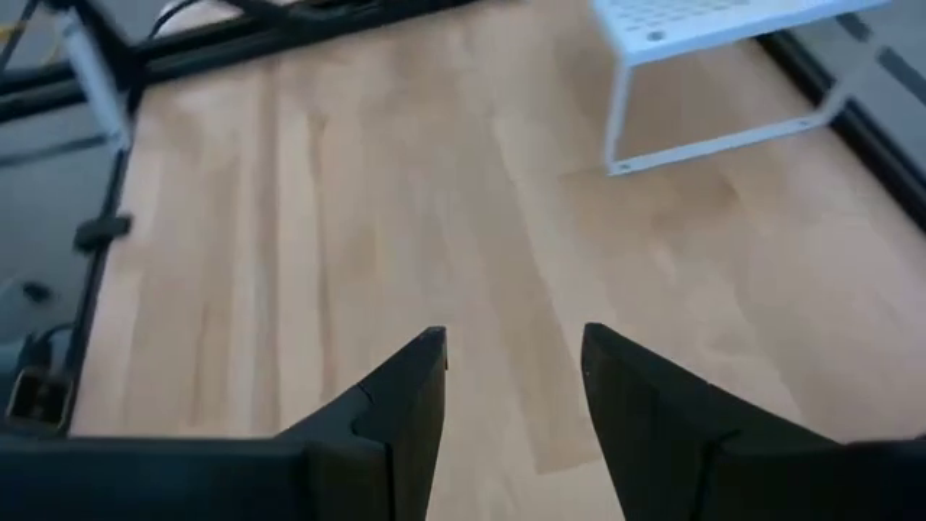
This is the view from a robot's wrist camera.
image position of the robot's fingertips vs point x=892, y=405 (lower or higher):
higher
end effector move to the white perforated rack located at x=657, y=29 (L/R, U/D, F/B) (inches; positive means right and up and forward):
[5, 4, 11]
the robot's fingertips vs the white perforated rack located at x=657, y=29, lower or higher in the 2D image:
lower
